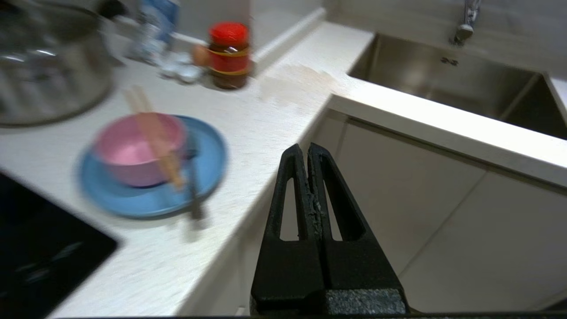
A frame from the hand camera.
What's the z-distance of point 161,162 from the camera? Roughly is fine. Roughly 38 centimeters.
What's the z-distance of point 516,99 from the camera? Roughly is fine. Roughly 92 centimeters.
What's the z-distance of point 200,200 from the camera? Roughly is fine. Roughly 40 centimeters.
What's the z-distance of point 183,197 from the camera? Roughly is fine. Roughly 40 centimeters.
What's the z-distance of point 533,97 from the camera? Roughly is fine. Roughly 86 centimeters.
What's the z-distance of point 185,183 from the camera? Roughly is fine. Roughly 41 centimeters.
